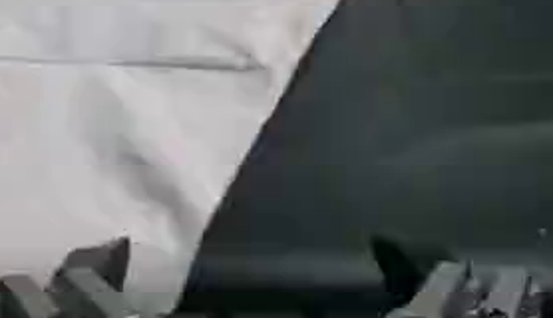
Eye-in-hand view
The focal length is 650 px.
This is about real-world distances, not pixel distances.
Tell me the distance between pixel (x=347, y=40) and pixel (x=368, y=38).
0.014m
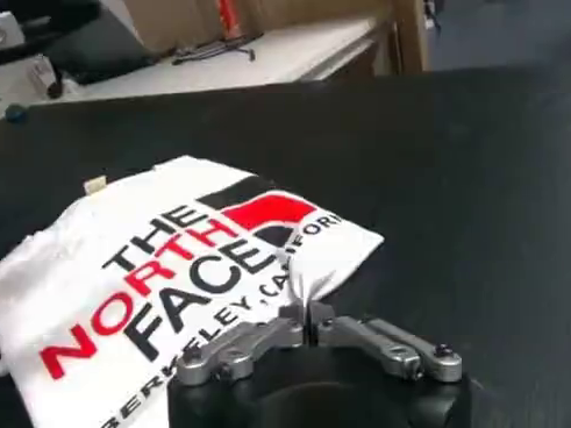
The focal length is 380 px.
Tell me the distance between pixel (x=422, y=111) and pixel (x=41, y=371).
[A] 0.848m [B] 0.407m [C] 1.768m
B
